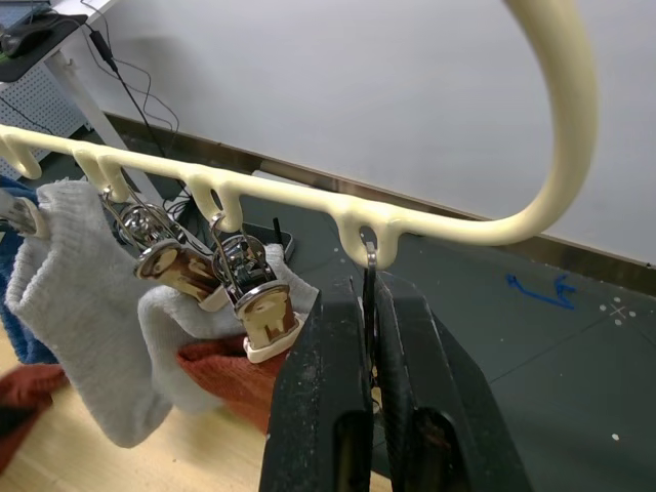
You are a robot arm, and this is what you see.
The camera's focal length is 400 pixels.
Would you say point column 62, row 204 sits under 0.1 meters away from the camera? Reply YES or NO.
NO
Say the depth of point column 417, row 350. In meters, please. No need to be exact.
approximately 0.07 meters
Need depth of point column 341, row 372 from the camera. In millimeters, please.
approximately 64 millimeters
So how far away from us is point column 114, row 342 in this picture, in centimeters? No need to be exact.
approximately 21 centimeters
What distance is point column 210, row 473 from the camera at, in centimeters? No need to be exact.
approximately 31 centimeters
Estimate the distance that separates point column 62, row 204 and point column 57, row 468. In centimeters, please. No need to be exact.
approximately 28 centimeters
